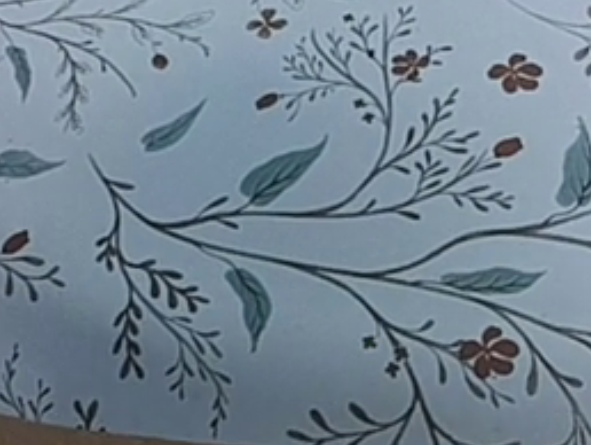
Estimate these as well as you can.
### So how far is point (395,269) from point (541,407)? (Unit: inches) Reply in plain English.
In the real scene, point (395,269) and point (541,407) are separated by 2.3 inches, point to point.

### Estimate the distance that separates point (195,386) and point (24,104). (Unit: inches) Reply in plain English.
The Euclidean distance from point (195,386) to point (24,104) measures 5.6 inches.

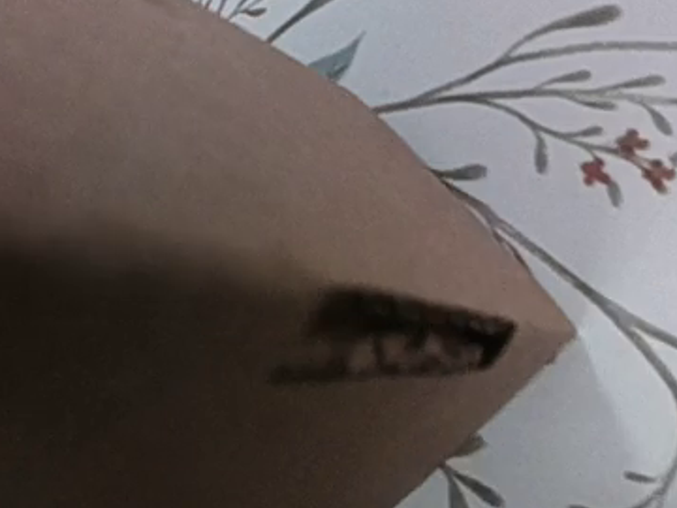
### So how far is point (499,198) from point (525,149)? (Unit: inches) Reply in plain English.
In the real scene, point (499,198) and point (525,149) are separated by 0.3 inches, point to point.

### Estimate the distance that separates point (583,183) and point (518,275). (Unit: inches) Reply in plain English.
The Euclidean distance from point (583,183) to point (518,275) measures 0.6 inches.

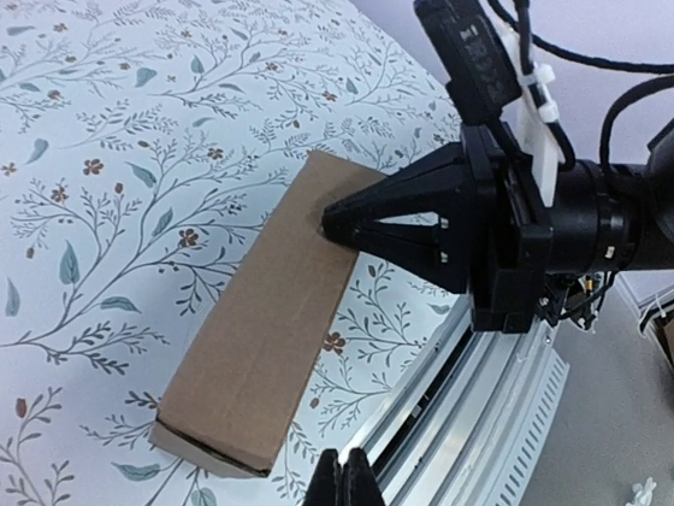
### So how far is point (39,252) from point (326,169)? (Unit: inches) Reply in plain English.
In the real scene, point (39,252) and point (326,169) are separated by 7.8 inches, point to point.

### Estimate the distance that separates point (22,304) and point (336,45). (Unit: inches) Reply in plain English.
The Euclidean distance from point (22,304) to point (336,45) measures 19.5 inches.

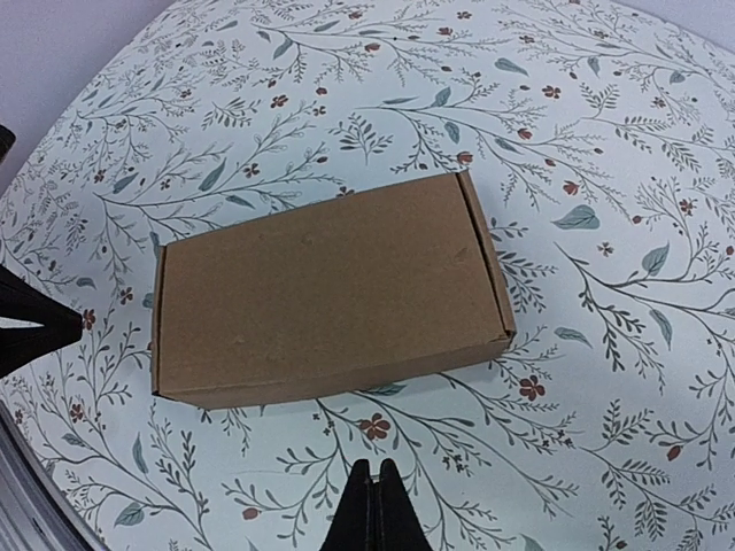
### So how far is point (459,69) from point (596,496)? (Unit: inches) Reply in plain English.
In the real scene, point (459,69) and point (596,496) are separated by 13.1 inches, point to point.

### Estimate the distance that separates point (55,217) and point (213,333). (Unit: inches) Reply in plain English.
The Euclidean distance from point (55,217) to point (213,333) measures 12.2 inches.

